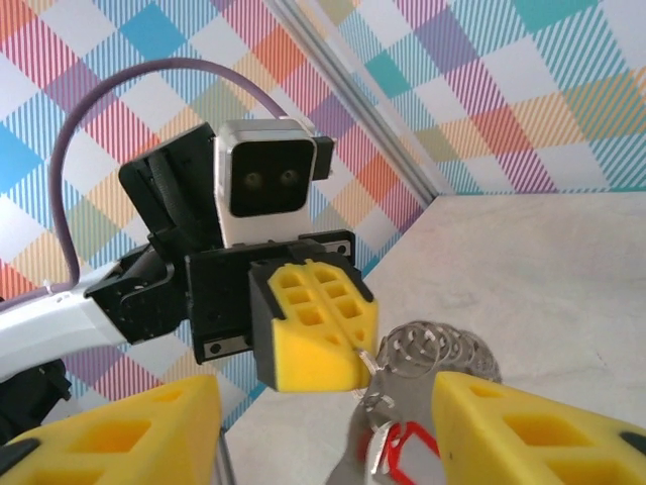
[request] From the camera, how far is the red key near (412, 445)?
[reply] Approximately 145mm.
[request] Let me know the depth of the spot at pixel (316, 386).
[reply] 160mm from the camera.
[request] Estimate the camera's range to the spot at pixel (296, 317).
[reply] It's 164mm away.
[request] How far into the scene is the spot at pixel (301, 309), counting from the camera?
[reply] Depth: 168mm.
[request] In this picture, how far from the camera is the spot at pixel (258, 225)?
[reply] Close to 205mm.
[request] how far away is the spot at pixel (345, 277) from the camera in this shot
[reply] I'd say 191mm.
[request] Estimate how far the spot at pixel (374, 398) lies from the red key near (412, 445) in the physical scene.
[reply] It's about 21mm.
